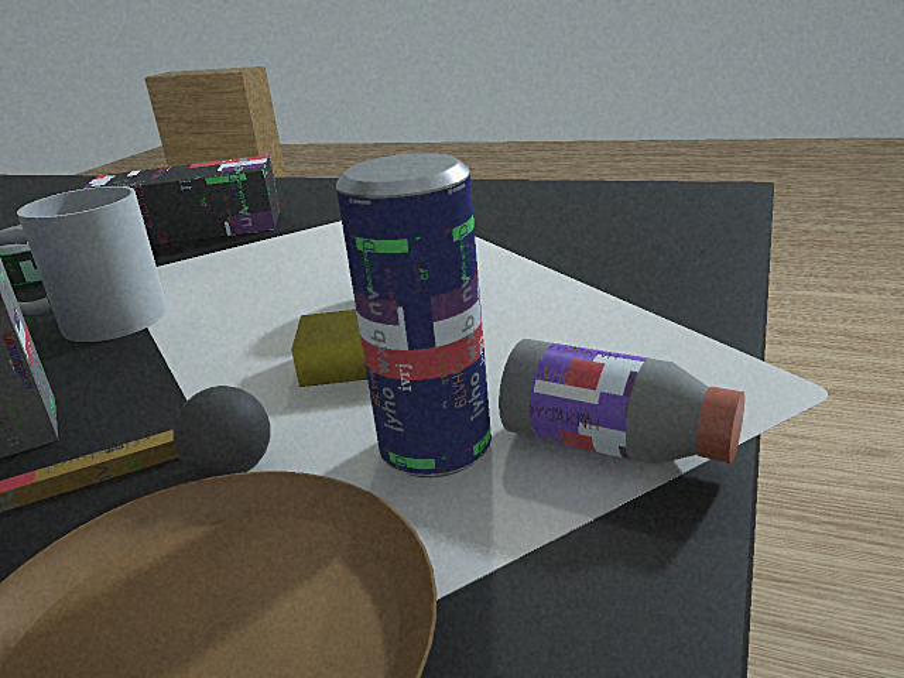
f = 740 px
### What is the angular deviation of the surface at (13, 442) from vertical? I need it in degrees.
about 0 degrees

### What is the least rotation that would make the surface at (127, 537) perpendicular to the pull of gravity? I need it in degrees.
about 36 degrees

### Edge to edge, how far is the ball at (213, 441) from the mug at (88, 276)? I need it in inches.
about 7.2 inches

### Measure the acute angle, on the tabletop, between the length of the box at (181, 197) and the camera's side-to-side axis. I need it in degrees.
about 8 degrees

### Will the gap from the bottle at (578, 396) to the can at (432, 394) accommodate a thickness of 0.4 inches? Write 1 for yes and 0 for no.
0

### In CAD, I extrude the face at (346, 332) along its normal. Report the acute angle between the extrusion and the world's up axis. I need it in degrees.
about 0 degrees

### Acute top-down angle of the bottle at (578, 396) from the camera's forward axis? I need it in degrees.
about 58 degrees

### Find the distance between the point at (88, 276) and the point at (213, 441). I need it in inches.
about 8.9 inches

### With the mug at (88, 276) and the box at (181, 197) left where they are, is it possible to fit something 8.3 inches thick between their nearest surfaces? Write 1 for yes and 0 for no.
0

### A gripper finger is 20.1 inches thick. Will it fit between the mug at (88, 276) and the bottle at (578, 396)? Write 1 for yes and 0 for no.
0

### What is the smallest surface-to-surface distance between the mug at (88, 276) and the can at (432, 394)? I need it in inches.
about 9.5 inches

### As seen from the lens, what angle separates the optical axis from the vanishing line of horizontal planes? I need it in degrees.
about 26 degrees

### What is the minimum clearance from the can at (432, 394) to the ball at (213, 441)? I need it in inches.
about 1.9 inches

